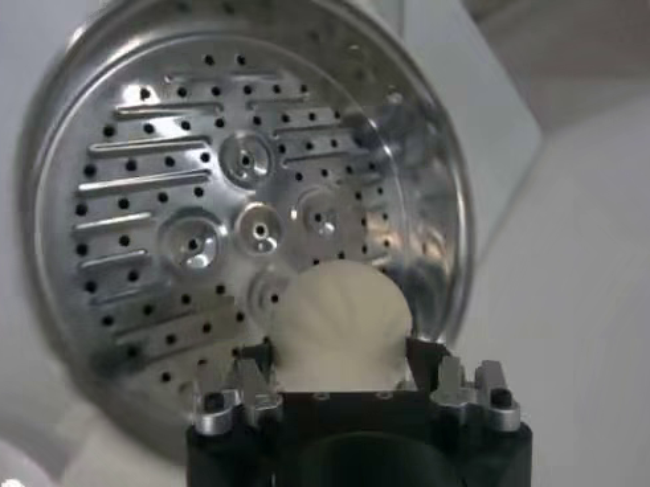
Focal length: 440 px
Determine the distance from the spot at pixel (x=208, y=195) to the perforated floor at (x=162, y=172). In cm, please.
Answer: 3.4
Who is nearer to the camera, the spot at pixel (x=626, y=294) or the spot at pixel (x=208, y=195)?
Answer: spot at pixel (x=208, y=195)
depth of the perforated floor at (x=162, y=172)
In cm, please.
Answer: 29.1
What's the distance from my viewpoint to the spot at pixel (x=326, y=351)? In cm, please.
Answer: 22.7
Give the depth of the spot at pixel (x=392, y=179) relative to the camera. In cm, please.
Answer: 37.4
Let me know the depth of the spot at pixel (x=436, y=139). In cm, please.
Answer: 34.1
Give me the range from the camera to the spot at pixel (x=571, y=84). In cm, please.
Answer: 83.5
Please tell me the depth of the spot at pixel (x=368, y=158) as seen from the camera. In cm, please.
Answer: 37.2
